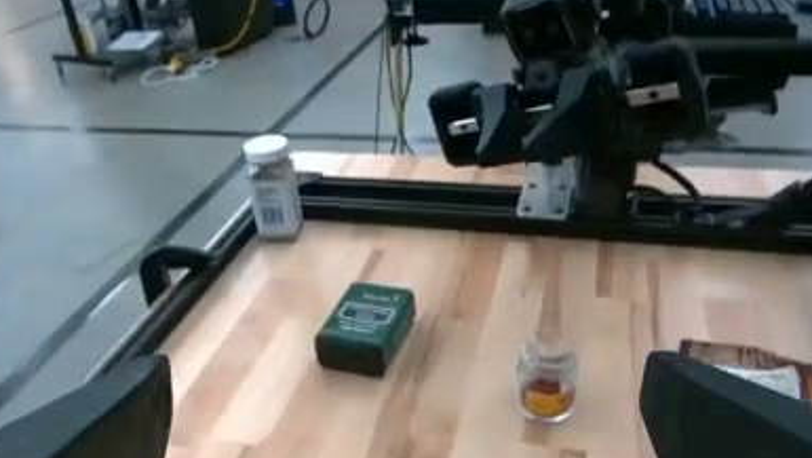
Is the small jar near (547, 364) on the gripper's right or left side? Confirmed: right.
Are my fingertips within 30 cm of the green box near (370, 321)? no
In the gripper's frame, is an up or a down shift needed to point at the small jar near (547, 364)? Go down.
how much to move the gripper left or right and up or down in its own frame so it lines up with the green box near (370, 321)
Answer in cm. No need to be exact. Move the gripper 1 cm to the right and 18 cm down.
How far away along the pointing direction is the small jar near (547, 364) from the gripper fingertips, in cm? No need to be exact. Looks like 31 cm.
